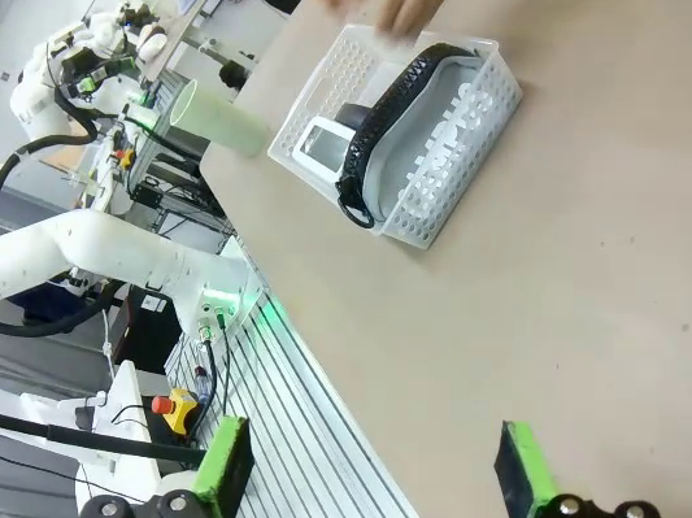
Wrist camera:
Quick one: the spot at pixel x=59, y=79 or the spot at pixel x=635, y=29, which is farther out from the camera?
the spot at pixel x=59, y=79
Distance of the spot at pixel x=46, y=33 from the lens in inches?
about 161.3 inches
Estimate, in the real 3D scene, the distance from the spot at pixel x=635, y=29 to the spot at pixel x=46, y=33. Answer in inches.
about 224.6 inches
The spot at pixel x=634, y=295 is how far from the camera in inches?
about 12.1 inches
